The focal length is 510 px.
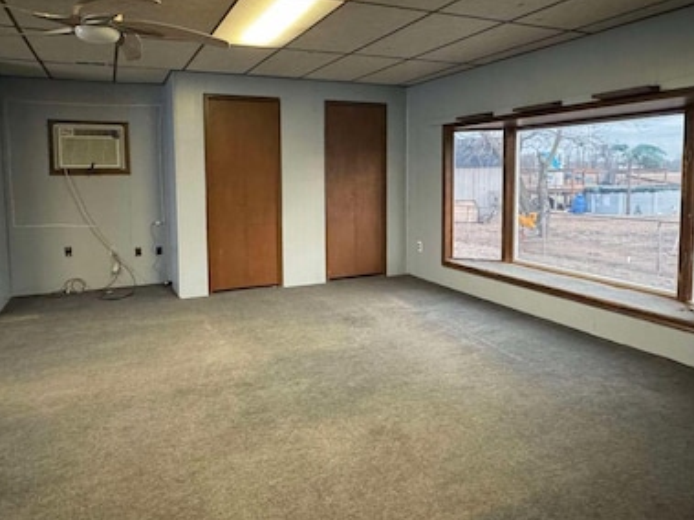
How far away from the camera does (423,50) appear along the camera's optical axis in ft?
14.7

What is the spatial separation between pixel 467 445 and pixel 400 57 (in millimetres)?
3557

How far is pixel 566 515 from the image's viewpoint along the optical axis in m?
2.20

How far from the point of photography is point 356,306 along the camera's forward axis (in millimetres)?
5339

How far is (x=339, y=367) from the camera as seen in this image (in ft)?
12.2

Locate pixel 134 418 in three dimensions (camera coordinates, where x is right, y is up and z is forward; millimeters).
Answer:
(-1220, -891, 2991)

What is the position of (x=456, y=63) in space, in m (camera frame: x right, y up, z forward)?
(1.13, 2.04, 5.07)

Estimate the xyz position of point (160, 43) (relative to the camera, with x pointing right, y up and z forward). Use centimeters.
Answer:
(-158, 184, 411)

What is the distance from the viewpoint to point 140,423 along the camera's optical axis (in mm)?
2927

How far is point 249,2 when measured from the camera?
3.16m

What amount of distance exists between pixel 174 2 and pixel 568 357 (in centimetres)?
370

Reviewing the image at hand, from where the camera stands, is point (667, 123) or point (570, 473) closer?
point (570, 473)

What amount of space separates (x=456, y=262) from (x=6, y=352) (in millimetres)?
4482

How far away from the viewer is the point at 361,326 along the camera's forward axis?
466 cm

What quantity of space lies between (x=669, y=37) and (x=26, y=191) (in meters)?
6.40

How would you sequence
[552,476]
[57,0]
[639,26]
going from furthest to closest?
[639,26], [57,0], [552,476]

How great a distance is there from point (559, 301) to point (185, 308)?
11.9 ft

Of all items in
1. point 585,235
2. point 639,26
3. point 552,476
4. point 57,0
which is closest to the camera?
point 552,476

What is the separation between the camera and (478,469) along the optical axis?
2506mm

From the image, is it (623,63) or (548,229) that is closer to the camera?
(623,63)

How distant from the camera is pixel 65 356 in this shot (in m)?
3.97

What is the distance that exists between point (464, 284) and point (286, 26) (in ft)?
11.4

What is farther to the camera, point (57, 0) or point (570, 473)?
point (57, 0)
